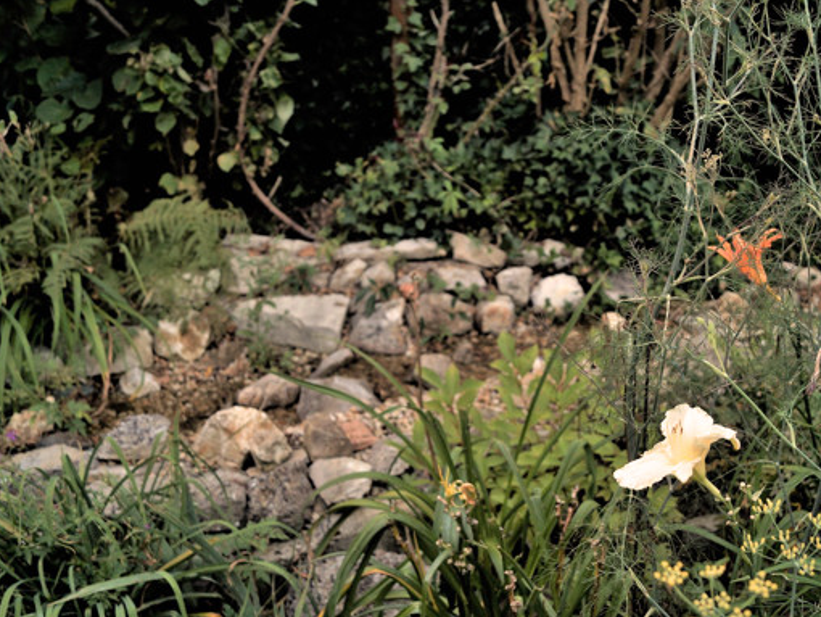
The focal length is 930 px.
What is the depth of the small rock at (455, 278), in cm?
389.6
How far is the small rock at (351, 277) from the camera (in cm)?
387.7
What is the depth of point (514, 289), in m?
3.881
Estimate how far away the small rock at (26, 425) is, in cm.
305.1
